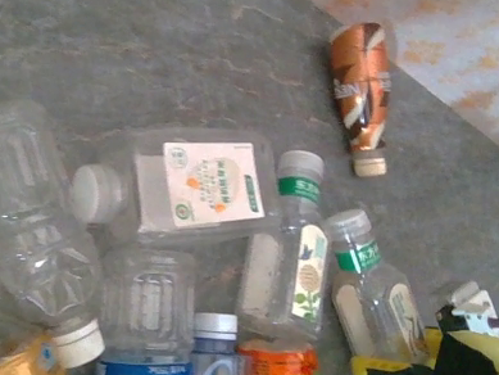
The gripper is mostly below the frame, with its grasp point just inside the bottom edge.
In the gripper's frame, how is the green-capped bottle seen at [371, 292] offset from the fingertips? right: 6.9 in; down: 9.3 in; forward: 12.2 in
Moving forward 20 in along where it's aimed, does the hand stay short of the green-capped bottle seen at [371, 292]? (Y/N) N
